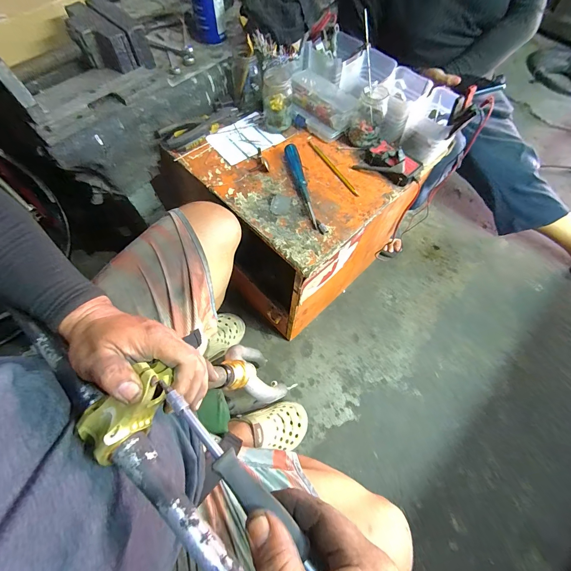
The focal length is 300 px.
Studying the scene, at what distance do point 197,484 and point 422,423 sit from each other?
27.81 inches

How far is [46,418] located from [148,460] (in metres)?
0.091

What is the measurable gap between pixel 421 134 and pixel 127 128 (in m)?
0.576

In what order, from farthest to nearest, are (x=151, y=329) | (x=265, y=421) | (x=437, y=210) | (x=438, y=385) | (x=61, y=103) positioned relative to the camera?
(x=437, y=210) → (x=438, y=385) → (x=265, y=421) → (x=61, y=103) → (x=151, y=329)

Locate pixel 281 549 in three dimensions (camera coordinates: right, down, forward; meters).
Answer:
(-0.002, 0.156, 0.178)

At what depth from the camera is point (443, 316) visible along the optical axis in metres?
1.002

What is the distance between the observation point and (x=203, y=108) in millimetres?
676

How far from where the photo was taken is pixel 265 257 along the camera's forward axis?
96.3 centimetres

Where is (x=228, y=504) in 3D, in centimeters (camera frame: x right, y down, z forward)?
(-7.7, 29.7, 40.8)

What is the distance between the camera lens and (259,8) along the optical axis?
58.9cm

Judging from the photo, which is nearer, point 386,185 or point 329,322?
point 386,185

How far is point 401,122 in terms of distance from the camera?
24.79 inches

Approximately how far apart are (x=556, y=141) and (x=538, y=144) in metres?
0.082

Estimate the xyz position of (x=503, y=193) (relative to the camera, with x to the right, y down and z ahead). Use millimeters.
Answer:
(753, -317, 1039)

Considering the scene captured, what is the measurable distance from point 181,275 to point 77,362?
0.682 feet

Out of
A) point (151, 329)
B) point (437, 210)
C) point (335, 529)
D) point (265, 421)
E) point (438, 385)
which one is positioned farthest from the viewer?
point (437, 210)

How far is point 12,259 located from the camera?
0.984 ft

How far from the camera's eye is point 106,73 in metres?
0.563

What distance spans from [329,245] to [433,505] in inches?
30.16

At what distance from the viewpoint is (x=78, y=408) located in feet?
0.900

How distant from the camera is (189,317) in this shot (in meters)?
0.480

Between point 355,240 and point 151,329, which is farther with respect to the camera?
point 355,240

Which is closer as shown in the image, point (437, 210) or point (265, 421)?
point (265, 421)
